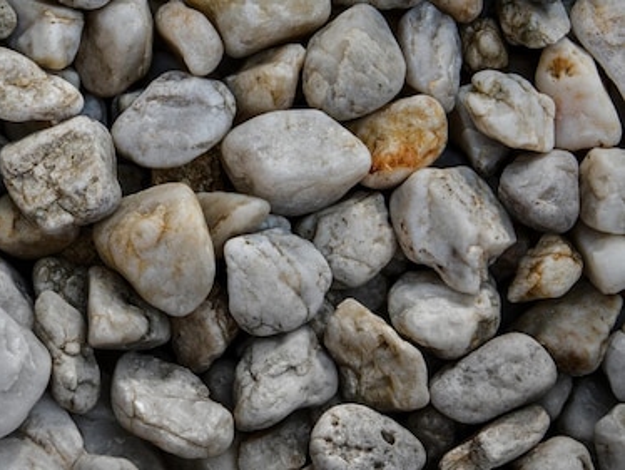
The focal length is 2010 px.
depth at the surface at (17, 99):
52.9cm
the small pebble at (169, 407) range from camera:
52.4cm
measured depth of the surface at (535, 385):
53.1cm
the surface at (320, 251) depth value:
54.3cm
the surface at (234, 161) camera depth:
53.9cm
